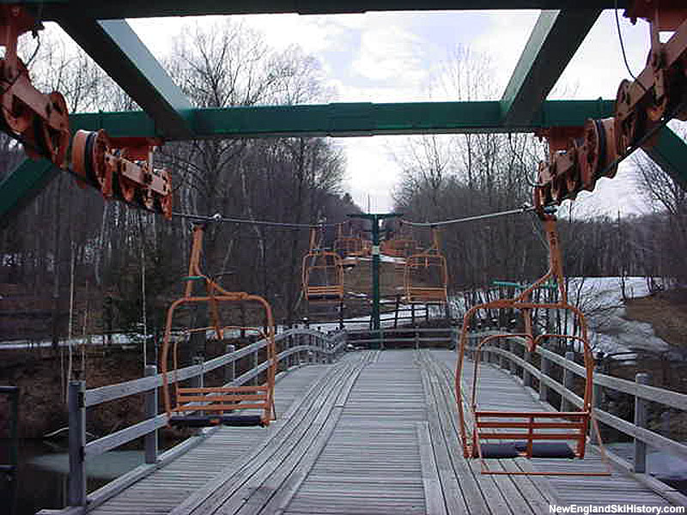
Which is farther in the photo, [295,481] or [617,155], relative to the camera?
[295,481]

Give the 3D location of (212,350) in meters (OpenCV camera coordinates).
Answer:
(-5.41, 3.85, 27.44)

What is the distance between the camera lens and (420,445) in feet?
21.5

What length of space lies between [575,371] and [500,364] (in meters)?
7.88

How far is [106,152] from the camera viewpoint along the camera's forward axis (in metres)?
4.12

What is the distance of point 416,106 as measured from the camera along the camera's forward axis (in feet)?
20.0

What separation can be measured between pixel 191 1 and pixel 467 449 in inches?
137

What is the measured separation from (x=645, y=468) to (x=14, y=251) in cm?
3029

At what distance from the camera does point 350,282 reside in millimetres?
49875

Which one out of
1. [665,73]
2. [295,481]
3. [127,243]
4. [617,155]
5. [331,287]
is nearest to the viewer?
[665,73]

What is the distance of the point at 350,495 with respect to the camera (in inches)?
194

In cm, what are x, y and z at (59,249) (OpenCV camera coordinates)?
(-1132, -33, 2650)

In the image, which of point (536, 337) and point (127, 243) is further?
point (127, 243)

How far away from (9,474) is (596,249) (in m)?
30.6

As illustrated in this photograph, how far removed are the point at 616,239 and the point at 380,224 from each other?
3179 centimetres

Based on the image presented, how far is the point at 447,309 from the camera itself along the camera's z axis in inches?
818

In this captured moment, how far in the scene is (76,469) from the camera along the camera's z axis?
427cm

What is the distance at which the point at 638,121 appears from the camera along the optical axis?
3.25 meters

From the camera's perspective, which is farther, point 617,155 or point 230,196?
point 230,196

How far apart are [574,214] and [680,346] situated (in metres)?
6.28

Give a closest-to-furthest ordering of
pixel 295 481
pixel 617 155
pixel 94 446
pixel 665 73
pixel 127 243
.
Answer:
1. pixel 665 73
2. pixel 617 155
3. pixel 94 446
4. pixel 295 481
5. pixel 127 243

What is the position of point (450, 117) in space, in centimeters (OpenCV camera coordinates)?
(97, -128, 605)

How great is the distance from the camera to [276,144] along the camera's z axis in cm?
3172
